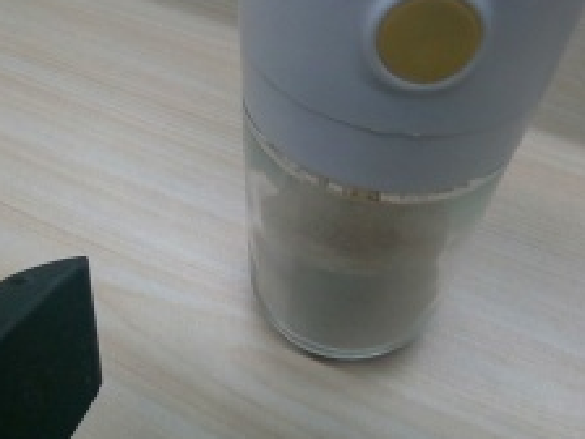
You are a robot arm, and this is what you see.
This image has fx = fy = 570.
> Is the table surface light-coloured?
Yes
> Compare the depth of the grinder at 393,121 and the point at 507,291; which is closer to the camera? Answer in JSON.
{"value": "grinder at 393,121"}
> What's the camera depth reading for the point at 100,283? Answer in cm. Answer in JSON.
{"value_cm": 17.7}
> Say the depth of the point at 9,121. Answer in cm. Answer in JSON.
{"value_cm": 22.1}
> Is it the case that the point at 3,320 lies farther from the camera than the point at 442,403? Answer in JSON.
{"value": false}
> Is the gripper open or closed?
Can't tell, only one dark finger is visible
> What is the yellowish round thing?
A button
